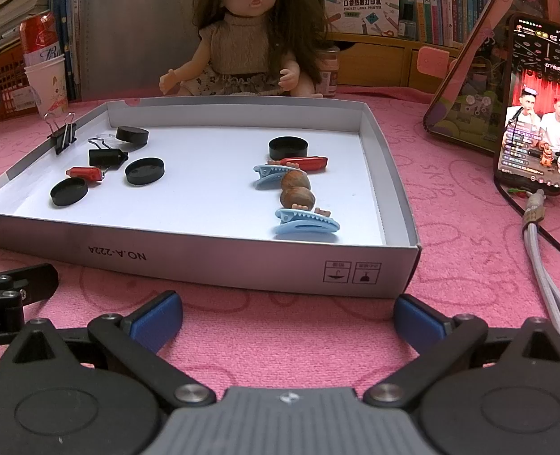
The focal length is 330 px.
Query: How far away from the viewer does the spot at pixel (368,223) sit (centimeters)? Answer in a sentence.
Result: The distance from the camera to the spot at pixel (368,223) is 21.5cm.
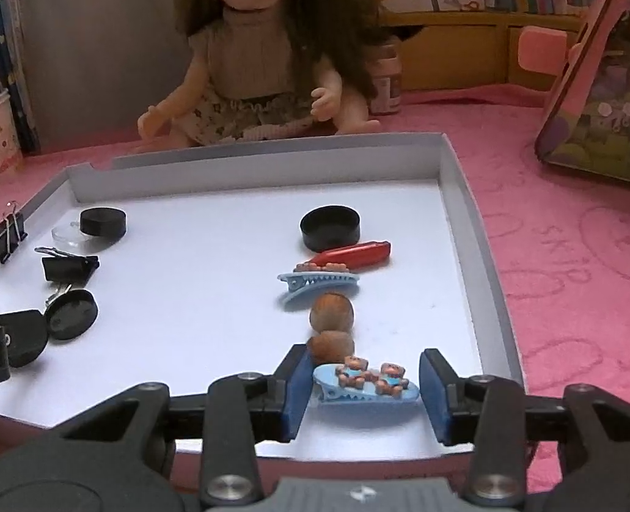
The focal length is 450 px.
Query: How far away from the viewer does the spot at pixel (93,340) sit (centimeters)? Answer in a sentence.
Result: The distance from the camera to the spot at pixel (93,340) is 21.9cm.
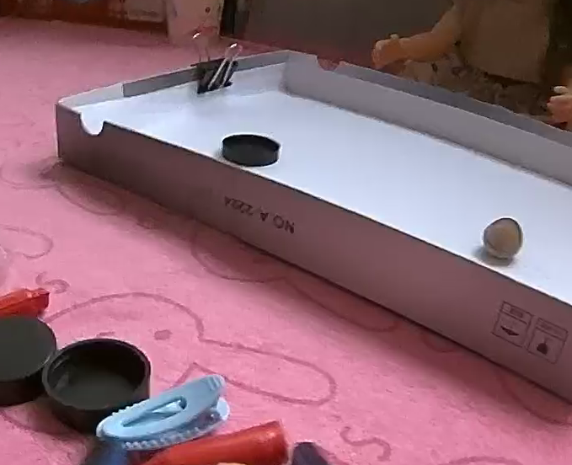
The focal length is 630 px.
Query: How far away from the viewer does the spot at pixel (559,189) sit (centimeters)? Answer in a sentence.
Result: The distance from the camera to the spot at pixel (559,189) is 38.6cm.
